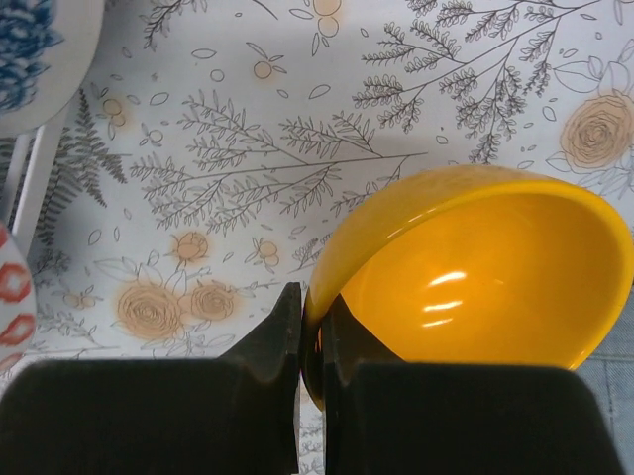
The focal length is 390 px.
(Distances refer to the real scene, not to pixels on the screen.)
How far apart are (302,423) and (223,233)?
6.38 inches

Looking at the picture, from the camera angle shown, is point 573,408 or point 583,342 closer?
point 573,408

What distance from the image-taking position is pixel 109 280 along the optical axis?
236 millimetres

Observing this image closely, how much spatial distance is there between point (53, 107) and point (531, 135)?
0.218 meters

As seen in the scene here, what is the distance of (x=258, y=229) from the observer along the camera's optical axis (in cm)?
22.4

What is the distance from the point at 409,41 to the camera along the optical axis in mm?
185

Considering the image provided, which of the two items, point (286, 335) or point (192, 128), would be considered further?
point (192, 128)

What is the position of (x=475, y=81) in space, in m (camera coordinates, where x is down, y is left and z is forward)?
(-0.080, -0.079, 0.193)

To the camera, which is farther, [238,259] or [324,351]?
[238,259]

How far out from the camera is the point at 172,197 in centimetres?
21.5

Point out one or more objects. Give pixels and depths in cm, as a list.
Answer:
- glossy orange bowl (475, 267): 16.6 cm

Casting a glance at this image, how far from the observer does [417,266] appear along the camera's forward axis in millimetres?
166

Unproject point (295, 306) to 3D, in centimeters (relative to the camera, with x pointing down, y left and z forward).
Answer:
(1.9, 0.6, 11.4)

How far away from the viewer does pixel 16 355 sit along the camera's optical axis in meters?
0.176

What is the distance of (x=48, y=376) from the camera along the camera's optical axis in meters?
0.033

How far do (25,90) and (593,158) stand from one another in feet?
0.855

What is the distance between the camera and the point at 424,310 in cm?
17.2

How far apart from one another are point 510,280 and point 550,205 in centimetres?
4.3
